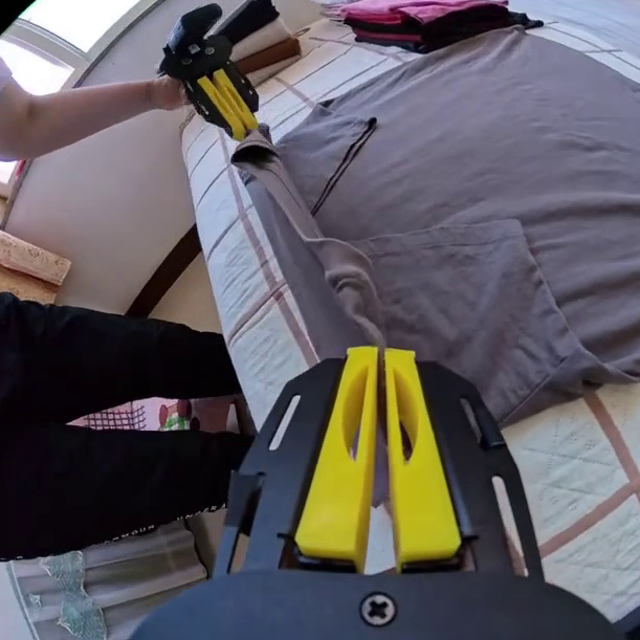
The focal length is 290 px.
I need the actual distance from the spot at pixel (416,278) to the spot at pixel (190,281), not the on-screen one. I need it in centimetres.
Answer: Approximately 150.3 centimeters.
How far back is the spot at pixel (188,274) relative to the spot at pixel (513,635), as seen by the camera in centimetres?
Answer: Approximately 152.9 centimeters.
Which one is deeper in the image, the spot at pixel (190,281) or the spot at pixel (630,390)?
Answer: The spot at pixel (190,281).
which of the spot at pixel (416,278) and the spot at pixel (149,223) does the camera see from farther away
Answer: The spot at pixel (149,223).
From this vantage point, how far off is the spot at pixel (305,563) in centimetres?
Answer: Approximately 5.2 centimeters.
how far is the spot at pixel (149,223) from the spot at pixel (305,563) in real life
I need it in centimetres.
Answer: Approximately 163.8 centimeters.
